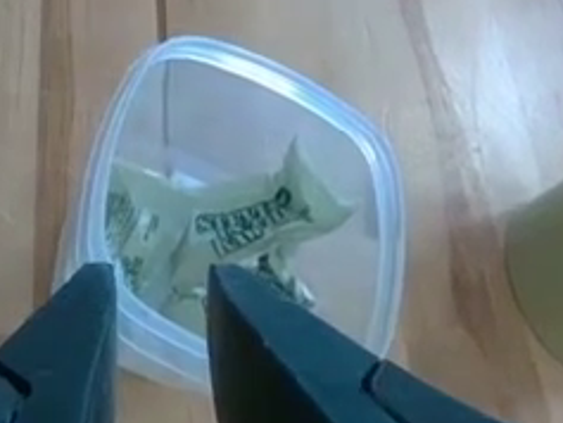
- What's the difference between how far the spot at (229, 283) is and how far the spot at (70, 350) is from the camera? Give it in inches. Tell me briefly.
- Looks like 1.1 in.
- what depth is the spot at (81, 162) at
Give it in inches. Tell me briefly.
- Looks like 9.3 in.
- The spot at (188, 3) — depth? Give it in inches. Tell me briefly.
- Its depth is about 11.3 in.
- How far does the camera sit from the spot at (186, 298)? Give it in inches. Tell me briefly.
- Looks like 9.2 in.
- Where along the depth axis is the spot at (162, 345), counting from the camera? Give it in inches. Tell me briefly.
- The depth is 6.8 in.
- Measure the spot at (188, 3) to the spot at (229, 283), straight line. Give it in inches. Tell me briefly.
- Roughly 8.0 in in a straight line.
